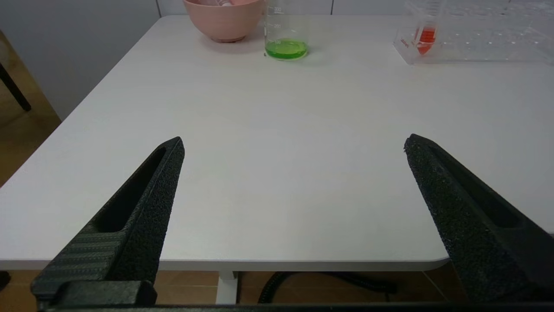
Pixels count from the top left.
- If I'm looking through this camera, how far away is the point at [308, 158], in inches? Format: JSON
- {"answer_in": 11.9}
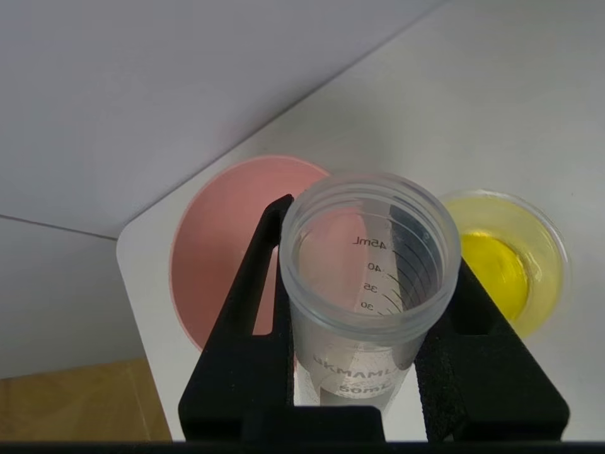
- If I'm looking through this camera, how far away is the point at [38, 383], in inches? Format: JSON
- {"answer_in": 58.2}
